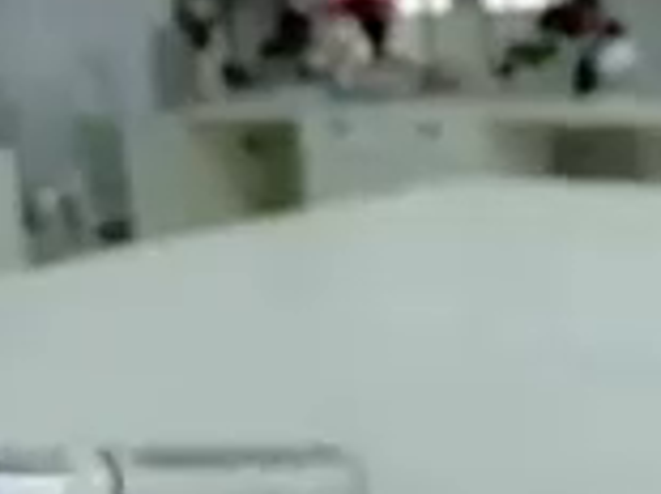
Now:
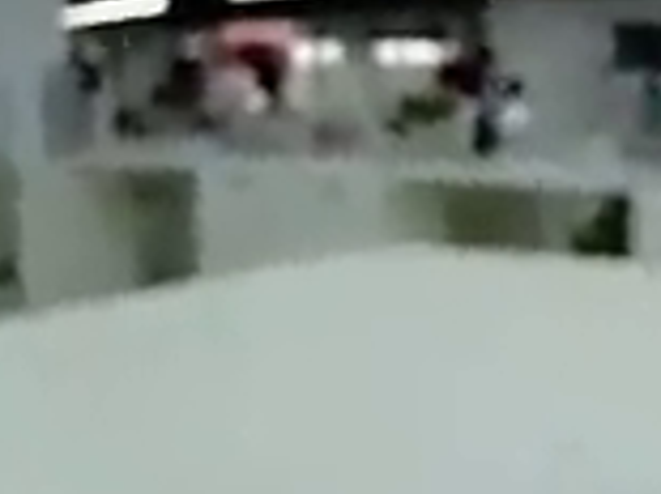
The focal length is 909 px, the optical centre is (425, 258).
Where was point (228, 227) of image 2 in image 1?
[331, 172]
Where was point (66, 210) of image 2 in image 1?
[176, 163]
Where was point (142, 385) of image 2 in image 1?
[225, 297]
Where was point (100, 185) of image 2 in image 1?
[209, 137]
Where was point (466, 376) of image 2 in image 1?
[512, 284]
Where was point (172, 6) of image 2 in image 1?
out of view
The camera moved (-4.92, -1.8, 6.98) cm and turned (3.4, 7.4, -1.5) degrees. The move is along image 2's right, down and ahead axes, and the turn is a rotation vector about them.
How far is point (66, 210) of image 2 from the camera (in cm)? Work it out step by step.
Match in image 1: (176, 163)
Lens distortion: too large to triangulate
Depth by eye ≈ 364.2 cm
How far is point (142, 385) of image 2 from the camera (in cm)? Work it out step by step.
Match in image 1: (225, 297)
Lens distortion: too large to triangulate
Depth by eye ≈ 53.3 cm
